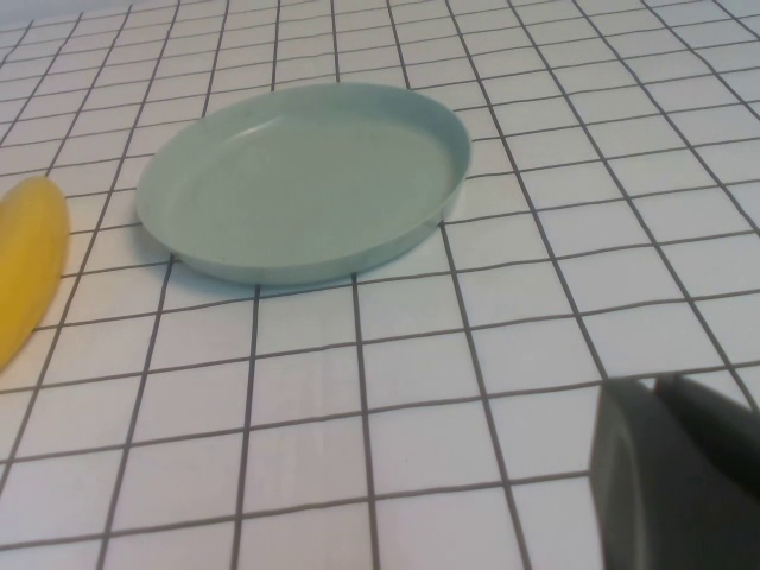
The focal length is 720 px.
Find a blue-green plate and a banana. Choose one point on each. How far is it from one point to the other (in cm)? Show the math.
Blue-green plate: pixel (304, 184), depth ~ 41.8 cm
Banana: pixel (32, 210), depth ~ 37.6 cm
Gap in the image plane ~ 13.8 cm
Depth gap = 41.8 - 37.6 = 4.2 cm
Distance = sqrt(gap in the image plane**2 + depth gap**2) = sqrt(13.8**2 + 4.2**2) = 14.4 cm
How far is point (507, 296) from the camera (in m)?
0.34
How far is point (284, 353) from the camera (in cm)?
32.5
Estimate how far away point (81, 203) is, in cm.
44.0
